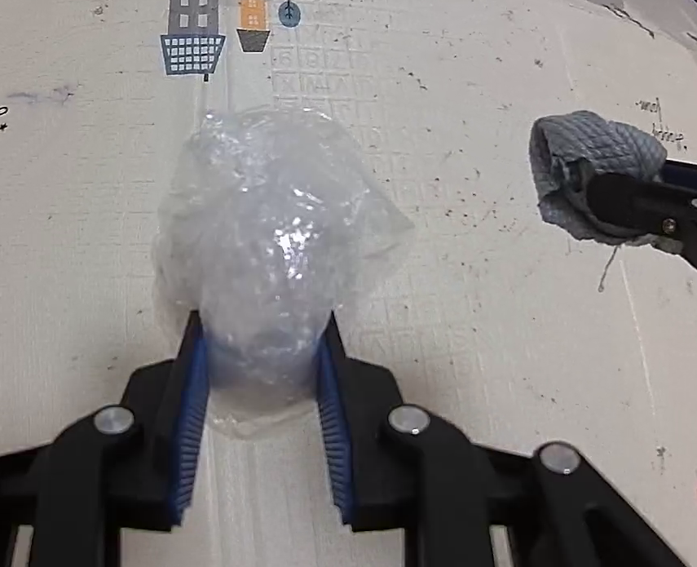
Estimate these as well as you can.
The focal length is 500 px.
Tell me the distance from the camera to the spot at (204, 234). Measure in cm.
9.9 cm
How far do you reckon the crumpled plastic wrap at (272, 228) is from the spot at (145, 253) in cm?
26.6 cm
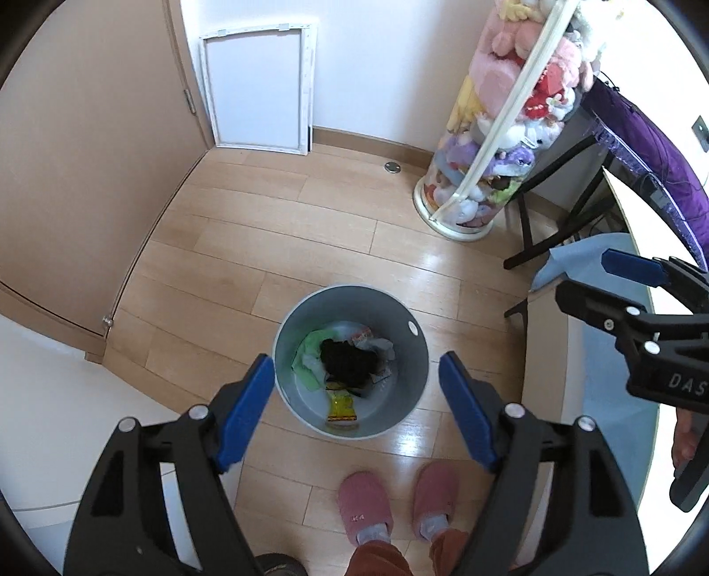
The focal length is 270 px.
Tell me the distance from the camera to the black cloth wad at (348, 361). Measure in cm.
57.2 cm
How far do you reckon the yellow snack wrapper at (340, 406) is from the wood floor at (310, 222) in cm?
49.8 cm
